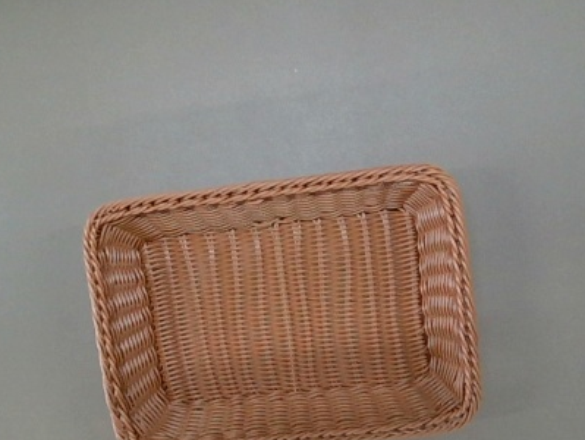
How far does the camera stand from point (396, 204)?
1.811 ft

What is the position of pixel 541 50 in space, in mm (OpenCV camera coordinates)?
(240, -162, 560)

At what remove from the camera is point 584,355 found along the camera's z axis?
55.6 centimetres

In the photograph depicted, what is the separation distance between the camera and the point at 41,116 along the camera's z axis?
58.6 cm

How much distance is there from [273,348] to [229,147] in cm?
20.7

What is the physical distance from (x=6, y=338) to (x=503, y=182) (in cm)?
53.4

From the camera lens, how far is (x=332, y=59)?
571mm

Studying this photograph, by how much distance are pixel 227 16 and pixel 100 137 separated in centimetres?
17.4

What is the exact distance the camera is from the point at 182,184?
1.898ft

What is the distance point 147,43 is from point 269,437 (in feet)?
1.320

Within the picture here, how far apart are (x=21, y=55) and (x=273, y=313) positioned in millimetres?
365

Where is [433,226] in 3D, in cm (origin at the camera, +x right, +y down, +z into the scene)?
(13.3, 0.7, 53.7)

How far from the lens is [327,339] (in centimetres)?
56.6

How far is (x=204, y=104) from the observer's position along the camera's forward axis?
57.7 cm

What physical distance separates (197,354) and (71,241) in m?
0.174

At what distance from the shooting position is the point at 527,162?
22.05 inches

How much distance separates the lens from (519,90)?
0.561m

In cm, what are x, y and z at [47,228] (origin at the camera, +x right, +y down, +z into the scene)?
(-25.2, 0.9, 58.5)
